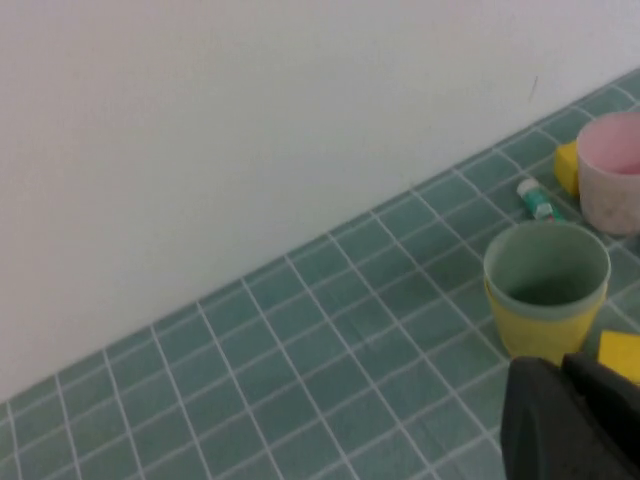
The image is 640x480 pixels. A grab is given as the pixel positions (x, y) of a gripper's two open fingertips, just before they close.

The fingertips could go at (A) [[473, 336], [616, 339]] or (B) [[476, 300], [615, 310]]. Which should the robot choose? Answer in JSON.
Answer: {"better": "B", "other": "slips"}

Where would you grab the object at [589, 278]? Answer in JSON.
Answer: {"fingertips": [[478, 283], [615, 291]]}

